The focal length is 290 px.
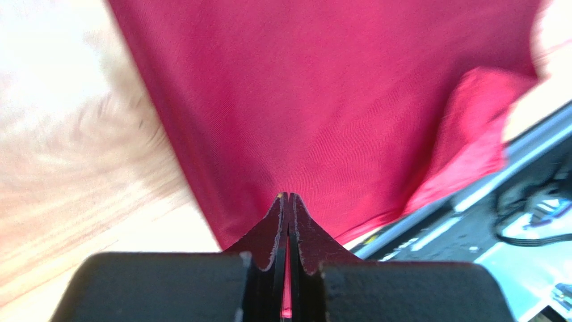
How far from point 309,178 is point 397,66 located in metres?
0.08

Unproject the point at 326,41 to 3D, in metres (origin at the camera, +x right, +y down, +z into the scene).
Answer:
(0.017, -0.058, 0.138)

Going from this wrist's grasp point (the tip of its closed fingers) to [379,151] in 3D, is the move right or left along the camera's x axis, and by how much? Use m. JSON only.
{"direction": "right", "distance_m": 0.058}

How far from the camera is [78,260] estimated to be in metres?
0.14

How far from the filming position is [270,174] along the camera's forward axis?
0.16m

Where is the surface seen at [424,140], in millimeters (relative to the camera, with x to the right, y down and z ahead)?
(92, -16, 197)

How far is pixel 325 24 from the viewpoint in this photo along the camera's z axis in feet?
0.44

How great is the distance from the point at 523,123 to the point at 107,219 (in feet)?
1.05

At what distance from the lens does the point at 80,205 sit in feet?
0.41

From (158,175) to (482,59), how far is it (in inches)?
8.19

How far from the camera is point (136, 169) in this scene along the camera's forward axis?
12.9cm

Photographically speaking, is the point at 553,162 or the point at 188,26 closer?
the point at 188,26

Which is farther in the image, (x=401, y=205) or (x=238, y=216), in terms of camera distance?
(x=401, y=205)

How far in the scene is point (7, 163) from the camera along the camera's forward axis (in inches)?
4.26

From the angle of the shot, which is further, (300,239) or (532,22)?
(532,22)

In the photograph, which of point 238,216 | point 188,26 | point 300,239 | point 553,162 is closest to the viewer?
point 300,239

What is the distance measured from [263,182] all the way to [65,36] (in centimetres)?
10.3

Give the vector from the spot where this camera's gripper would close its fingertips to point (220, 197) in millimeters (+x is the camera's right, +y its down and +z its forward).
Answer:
(-36, -1, 3)

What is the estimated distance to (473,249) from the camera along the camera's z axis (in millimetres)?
314

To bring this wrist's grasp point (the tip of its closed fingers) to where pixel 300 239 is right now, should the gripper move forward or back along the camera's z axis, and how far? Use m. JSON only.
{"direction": "back", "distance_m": 0.062}

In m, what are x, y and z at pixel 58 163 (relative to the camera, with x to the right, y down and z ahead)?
(-0.093, 0.000, 0.115)

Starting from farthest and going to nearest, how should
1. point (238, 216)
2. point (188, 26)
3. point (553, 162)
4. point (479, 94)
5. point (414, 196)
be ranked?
point (553, 162) → point (414, 196) → point (479, 94) → point (238, 216) → point (188, 26)

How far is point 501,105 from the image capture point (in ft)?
0.64

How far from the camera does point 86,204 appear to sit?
12.7 cm

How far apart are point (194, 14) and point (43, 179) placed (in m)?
0.09

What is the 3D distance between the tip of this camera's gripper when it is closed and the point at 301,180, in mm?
25

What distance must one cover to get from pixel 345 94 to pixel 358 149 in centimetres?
3.8
